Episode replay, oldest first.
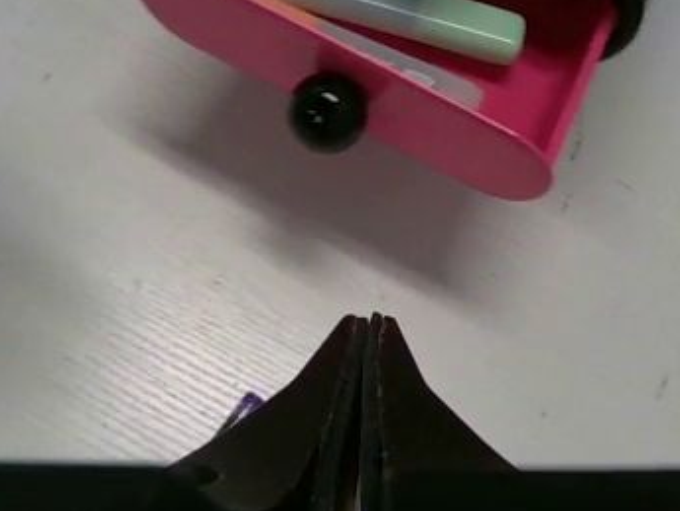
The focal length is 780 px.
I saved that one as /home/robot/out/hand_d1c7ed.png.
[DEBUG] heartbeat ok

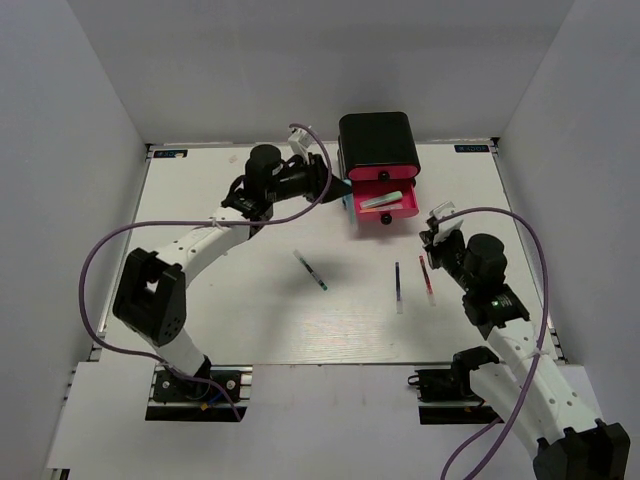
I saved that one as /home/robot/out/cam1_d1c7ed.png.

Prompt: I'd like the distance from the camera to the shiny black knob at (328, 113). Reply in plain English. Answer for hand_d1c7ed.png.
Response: That's 28.5 cm.

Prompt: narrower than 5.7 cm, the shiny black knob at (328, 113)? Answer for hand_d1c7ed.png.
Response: Yes

